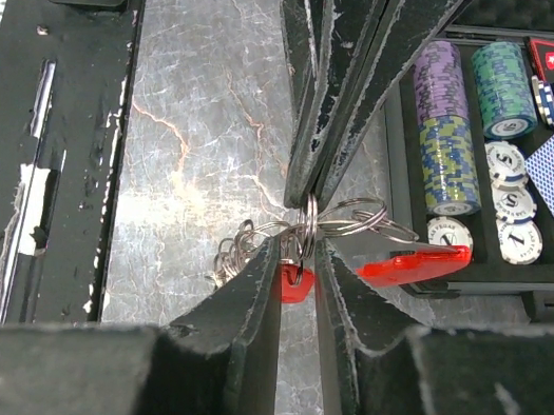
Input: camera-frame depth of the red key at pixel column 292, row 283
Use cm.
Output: approx. 15.6 cm
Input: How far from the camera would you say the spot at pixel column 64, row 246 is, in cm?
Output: approx. 35.8 cm
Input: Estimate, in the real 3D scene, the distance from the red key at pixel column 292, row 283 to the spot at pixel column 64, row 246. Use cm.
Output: approx. 26.3 cm
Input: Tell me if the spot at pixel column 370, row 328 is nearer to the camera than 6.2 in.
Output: yes
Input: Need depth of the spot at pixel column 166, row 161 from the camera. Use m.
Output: approx. 0.382 m
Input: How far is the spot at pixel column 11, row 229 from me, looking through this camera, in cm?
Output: approx. 35.5 cm
